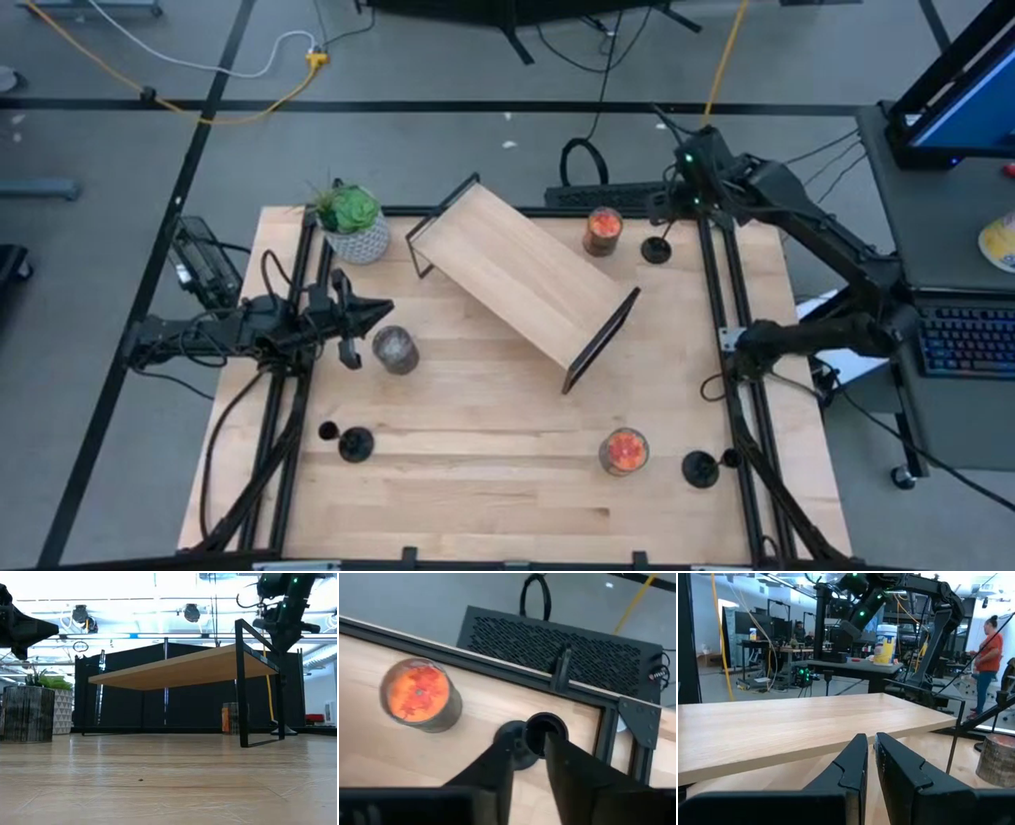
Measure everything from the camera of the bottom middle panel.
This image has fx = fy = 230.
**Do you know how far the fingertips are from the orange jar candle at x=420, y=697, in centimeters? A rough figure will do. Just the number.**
18

